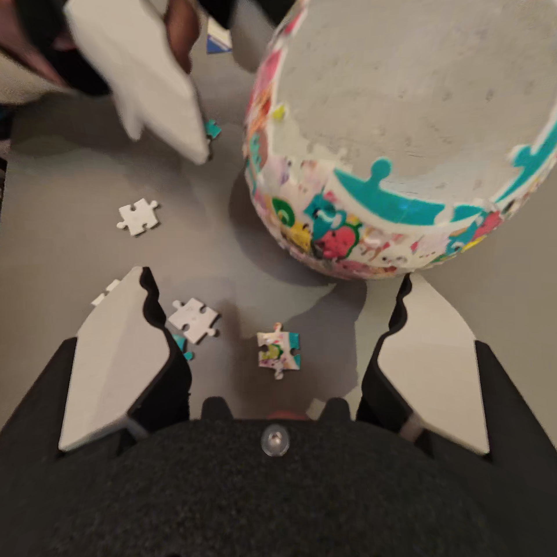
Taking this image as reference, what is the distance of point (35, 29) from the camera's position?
0.093 metres

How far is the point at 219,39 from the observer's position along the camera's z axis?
0.807 feet

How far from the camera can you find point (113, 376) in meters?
0.065

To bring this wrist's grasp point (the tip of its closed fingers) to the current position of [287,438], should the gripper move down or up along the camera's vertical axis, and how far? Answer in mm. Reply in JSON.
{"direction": "down", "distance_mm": 45}

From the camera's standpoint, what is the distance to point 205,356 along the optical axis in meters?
0.171

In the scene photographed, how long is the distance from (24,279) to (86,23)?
214 mm

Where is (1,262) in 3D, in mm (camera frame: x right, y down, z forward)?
(-241, -14, 204)

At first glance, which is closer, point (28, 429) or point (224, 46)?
point (28, 429)

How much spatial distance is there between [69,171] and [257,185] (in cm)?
23.5

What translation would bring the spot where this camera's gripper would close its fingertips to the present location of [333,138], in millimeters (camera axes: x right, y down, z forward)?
(17, -33, -71)

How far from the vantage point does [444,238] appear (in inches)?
2.96

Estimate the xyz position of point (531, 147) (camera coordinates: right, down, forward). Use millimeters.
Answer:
(70, -36, 64)

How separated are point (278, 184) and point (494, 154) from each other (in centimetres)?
6.4

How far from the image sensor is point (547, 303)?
0.160 metres

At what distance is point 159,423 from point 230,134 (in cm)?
23.1

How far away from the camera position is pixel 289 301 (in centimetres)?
17.6

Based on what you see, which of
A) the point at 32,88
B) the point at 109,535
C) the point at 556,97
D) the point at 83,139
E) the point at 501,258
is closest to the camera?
the point at 109,535

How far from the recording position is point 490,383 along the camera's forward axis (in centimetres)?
6.5

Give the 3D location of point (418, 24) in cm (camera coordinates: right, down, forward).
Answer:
(4.1, -7.4, 6.8)

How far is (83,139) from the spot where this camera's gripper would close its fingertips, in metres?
0.245

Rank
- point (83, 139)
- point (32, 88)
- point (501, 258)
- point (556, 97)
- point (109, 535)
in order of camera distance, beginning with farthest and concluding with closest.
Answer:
point (83, 139)
point (32, 88)
point (501, 258)
point (556, 97)
point (109, 535)

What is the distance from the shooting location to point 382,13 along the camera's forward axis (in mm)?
69

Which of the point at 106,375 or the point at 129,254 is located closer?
the point at 106,375

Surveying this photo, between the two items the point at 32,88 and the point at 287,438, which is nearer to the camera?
the point at 287,438

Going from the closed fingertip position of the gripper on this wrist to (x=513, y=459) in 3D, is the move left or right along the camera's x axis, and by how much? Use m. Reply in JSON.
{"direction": "right", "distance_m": 0.051}

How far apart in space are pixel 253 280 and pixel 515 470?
0.507 feet

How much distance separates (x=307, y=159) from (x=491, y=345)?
0.579 feet
